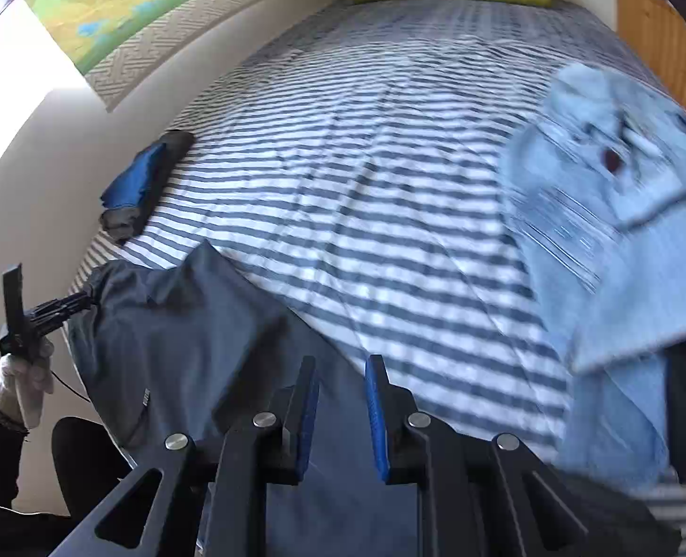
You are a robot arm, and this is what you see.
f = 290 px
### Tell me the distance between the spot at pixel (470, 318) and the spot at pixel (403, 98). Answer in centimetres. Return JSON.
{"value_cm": 33.2}

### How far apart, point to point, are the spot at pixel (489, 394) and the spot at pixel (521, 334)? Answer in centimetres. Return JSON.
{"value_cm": 5.1}

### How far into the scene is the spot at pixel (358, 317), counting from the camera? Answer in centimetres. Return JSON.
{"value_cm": 23.6}

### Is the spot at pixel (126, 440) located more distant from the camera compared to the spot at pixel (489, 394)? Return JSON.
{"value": true}

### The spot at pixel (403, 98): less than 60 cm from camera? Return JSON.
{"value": true}

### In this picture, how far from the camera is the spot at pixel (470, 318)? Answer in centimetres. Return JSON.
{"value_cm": 20.5}

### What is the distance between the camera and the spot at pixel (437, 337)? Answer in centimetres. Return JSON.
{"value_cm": 20.8}

